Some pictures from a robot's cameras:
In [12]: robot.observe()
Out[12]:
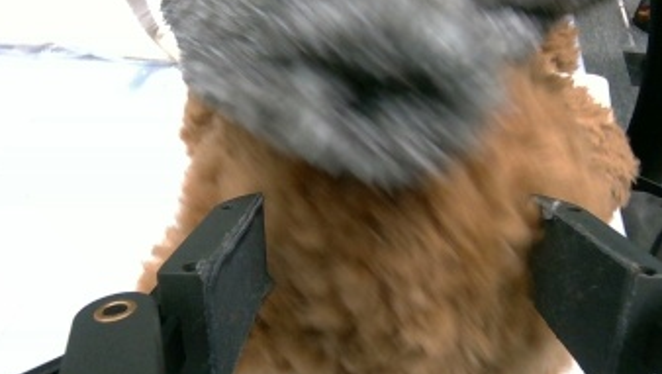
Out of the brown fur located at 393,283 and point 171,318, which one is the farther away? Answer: The brown fur located at 393,283
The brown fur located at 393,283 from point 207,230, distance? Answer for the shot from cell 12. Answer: Approx. 4.1 cm
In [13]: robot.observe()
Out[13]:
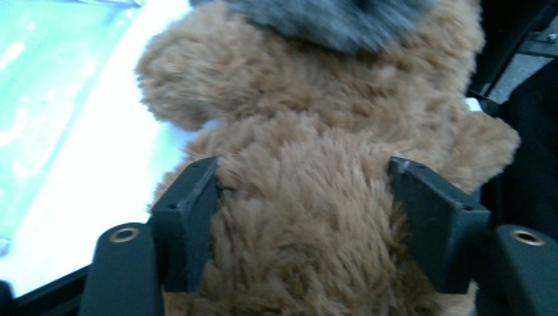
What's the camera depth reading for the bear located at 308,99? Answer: Approx. 13.5 cm
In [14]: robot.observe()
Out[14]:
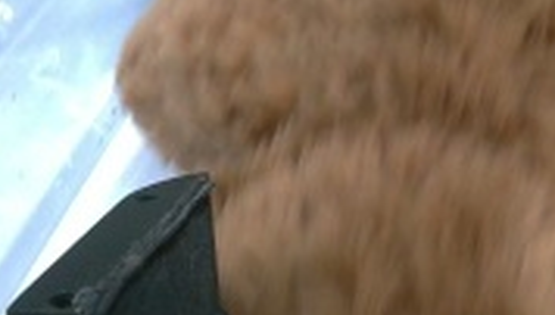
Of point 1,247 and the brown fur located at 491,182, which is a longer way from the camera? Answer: Point 1,247
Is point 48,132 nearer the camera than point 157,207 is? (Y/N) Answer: N
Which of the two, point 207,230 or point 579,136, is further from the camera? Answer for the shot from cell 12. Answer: Point 579,136
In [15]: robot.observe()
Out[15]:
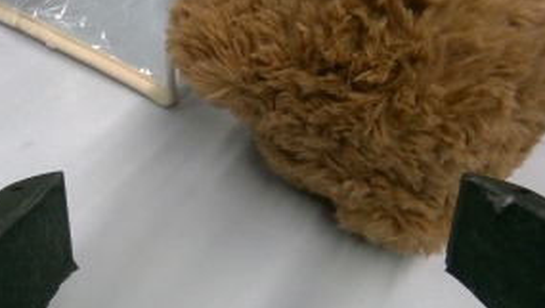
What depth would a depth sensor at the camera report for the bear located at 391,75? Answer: Approx. 12.6 cm
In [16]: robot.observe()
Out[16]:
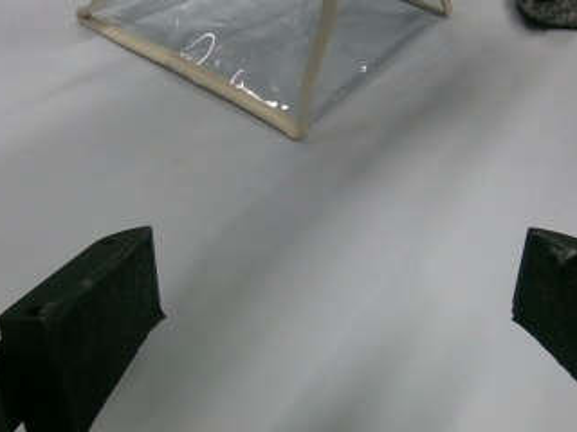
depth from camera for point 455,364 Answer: Approx. 16.7 cm
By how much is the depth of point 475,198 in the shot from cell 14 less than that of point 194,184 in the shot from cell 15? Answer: 8.4 cm
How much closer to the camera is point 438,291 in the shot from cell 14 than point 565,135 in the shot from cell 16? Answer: 17.2 cm
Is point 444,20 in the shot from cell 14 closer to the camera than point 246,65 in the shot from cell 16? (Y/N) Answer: Y
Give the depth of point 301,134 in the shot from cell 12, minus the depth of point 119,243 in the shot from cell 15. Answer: -6.9 cm
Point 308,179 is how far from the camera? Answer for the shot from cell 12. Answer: Approx. 10.1 cm
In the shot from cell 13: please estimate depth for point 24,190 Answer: Approx. 20.7 cm
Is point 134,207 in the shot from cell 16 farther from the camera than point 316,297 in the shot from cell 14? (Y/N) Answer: Y
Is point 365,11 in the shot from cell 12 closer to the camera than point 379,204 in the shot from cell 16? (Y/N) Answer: Y
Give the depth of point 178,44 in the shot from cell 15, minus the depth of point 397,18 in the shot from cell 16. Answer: -19.7 cm
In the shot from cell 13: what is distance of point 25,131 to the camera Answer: Approx. 22.7 cm
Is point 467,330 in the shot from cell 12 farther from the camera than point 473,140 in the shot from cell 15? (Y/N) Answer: N
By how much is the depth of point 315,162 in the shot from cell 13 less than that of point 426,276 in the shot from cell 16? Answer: 8.9 cm
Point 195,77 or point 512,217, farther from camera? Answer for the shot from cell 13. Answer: Point 512,217
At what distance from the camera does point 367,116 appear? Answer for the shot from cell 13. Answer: Approx. 12.6 cm
